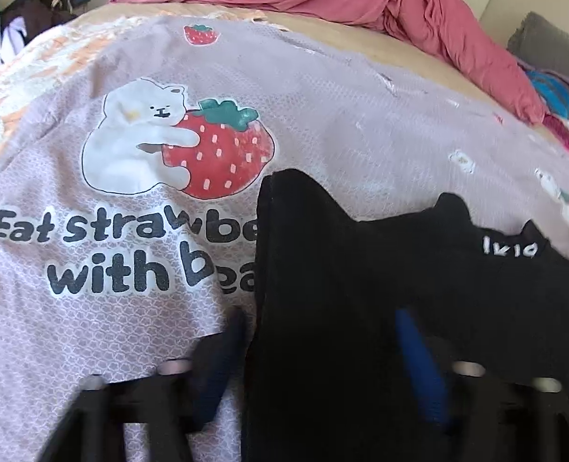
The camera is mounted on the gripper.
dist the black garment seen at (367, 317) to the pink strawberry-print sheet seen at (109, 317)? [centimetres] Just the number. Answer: 12.2
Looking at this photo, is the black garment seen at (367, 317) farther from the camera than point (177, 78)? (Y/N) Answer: N
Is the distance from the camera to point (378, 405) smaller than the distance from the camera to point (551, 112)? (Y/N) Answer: Y
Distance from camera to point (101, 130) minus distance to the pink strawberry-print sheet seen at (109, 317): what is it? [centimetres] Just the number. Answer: 6.7
